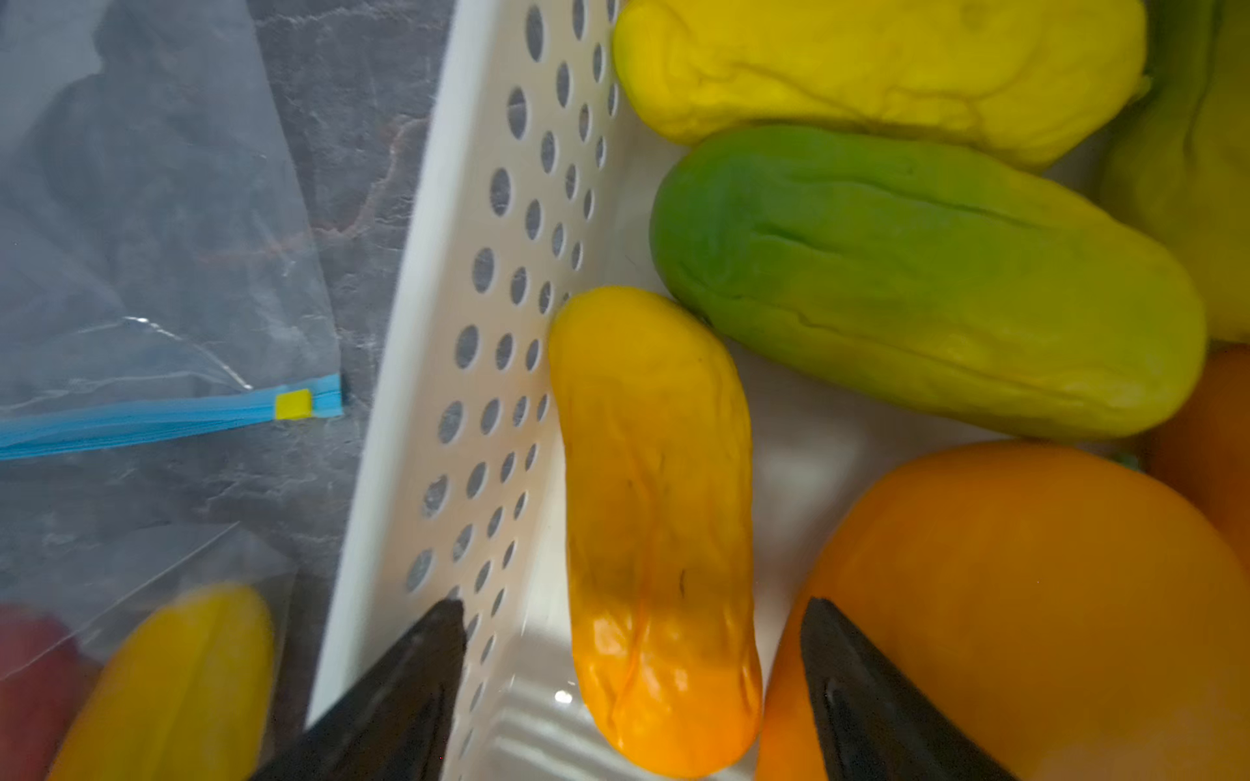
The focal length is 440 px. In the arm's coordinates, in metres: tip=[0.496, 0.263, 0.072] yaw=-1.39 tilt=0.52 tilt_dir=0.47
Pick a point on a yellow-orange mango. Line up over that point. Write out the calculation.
Yellow-orange mango: pixel (652, 506)
Where the gripper would land: (631, 623)
Error right in the image ≈ 0.005 m
Error up in the image ≈ 0.024 m
Image right, in the arm's axes = (cos(yaw), sin(yaw)) = (cos(-1.39), sin(-1.39)) = (0.180, -0.984)
Image up, in the arm's axes = (-sin(yaw), cos(yaw)) = (0.984, 0.180)
Move = error right × image right + error up × image up = 0.005 × (0.180, -0.984) + 0.024 × (0.984, 0.180) = (0.025, -0.001) m
New position = tip + move = (0.496, 0.263) + (0.025, -0.001) = (0.521, 0.262) m
Length of the move = √(0.025² + (-0.001)²) = 0.025 m
Lined up already (within 0.02 m)? 0.025 ≥ 0.02, so no
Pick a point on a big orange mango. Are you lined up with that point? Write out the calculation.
Big orange mango: pixel (1013, 610)
Where the gripper would land: (631, 623)
Error right in the image ≈ 0.072 m
Error up in the image ≈ 0.011 m
Image right, in the arm's axes = (cos(yaw), sin(yaw)) = (cos(-1.39), sin(-1.39)) = (0.180, -0.984)
Image up, in the arm's axes = (-sin(yaw), cos(yaw)) = (0.984, 0.180)
Move = error right × image right + error up × image up = 0.072 × (0.180, -0.984) + 0.011 × (0.984, 0.180) = (0.024, -0.069) m
New position = tip + move = (0.496, 0.263) + (0.024, -0.069) = (0.520, 0.194) m
Length of the move = √(0.024² + (-0.069)²) = 0.073 m
Lined up (within 0.02 m)? 0.073 ≥ 0.02, so no
